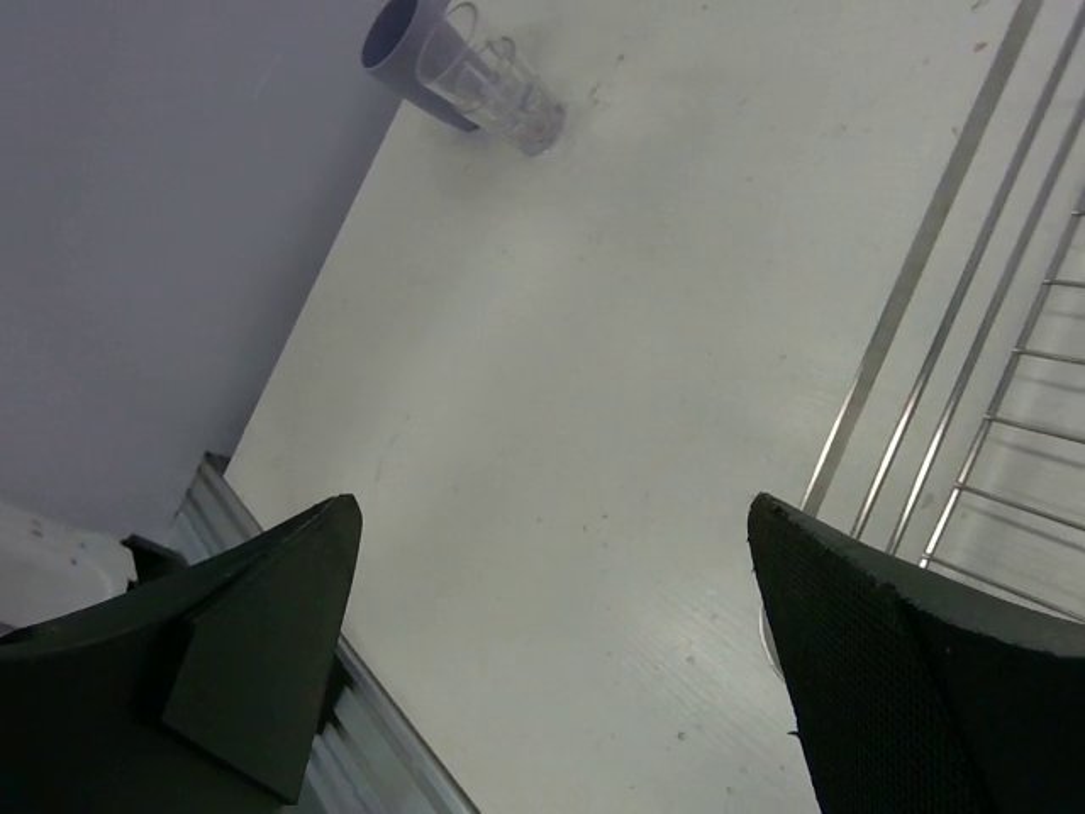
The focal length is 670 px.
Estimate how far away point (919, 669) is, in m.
0.08
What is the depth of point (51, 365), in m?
0.63
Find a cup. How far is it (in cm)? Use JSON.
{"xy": [472, 66], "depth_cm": 48.0}
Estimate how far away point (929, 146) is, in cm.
33.2
